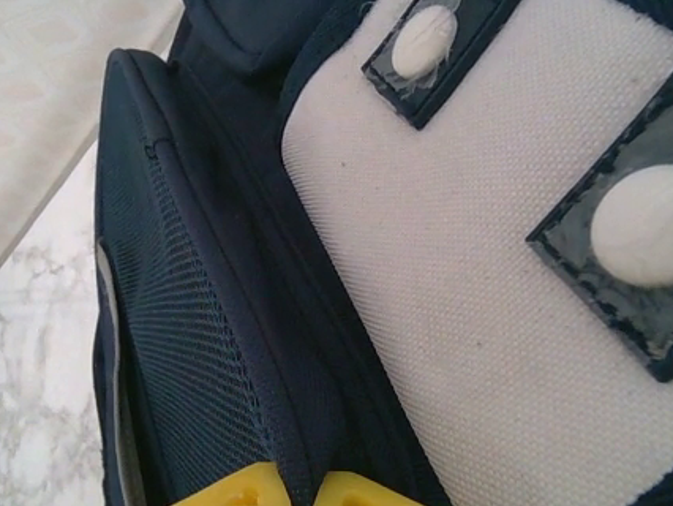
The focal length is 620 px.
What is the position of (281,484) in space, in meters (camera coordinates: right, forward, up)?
(-0.008, 0.084, -0.032)

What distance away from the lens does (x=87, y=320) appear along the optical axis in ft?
1.528

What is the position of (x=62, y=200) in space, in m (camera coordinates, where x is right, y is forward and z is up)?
(-0.227, 0.497, 0.044)

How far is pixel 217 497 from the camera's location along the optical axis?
80mm

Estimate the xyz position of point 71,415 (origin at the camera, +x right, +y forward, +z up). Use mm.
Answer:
(-218, 493, -133)

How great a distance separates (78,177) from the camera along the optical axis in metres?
0.475

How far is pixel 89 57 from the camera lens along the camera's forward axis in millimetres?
406

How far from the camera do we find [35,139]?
1.549 ft

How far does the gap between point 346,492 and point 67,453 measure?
1.634 feet

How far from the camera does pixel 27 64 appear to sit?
1.276 ft

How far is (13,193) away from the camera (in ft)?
1.772

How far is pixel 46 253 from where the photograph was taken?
1.721 ft

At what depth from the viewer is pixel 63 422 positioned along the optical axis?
50.7 centimetres
